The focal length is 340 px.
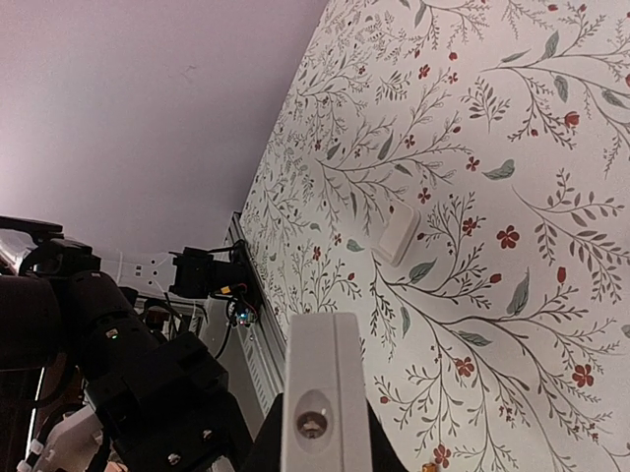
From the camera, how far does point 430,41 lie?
0.30m

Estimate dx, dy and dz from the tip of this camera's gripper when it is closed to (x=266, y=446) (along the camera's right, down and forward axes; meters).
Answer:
(-0.012, -0.006, -0.029)

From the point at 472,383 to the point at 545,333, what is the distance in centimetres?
6.4

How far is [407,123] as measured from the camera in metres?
0.32

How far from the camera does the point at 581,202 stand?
0.526 ft

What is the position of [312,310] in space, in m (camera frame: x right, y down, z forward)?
(-0.005, 0.092, 0.407)

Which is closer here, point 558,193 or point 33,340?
point 33,340

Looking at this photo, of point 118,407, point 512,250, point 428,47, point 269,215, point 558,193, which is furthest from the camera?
point 269,215

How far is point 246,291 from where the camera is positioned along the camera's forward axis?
596 millimetres

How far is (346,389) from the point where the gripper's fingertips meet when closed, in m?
0.04

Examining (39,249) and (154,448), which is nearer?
(154,448)

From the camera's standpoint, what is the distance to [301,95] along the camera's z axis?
1.900 ft

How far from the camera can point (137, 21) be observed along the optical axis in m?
0.51

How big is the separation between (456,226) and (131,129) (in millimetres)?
659

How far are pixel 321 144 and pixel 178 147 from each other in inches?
14.68

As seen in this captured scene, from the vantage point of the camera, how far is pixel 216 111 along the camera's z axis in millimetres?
662

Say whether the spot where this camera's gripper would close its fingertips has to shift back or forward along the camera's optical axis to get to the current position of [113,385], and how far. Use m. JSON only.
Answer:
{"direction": "forward", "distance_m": 0.024}

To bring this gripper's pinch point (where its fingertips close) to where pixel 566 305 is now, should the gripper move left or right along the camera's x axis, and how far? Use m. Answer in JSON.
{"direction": "right", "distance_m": 0.147}

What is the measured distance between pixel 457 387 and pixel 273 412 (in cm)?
18.7

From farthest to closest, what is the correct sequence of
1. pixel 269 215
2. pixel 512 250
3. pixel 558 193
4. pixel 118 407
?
pixel 269 215, pixel 512 250, pixel 558 193, pixel 118 407

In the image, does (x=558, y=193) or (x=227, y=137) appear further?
(x=227, y=137)

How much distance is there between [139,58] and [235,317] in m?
0.56

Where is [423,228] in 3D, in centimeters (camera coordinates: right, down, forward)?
(9.1, -0.6, 27.6)

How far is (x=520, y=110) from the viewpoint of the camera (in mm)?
206

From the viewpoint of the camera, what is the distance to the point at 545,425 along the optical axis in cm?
14.7

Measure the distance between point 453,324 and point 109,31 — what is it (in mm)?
745

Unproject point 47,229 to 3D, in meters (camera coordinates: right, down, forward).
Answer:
(-0.372, -0.008, 0.362)
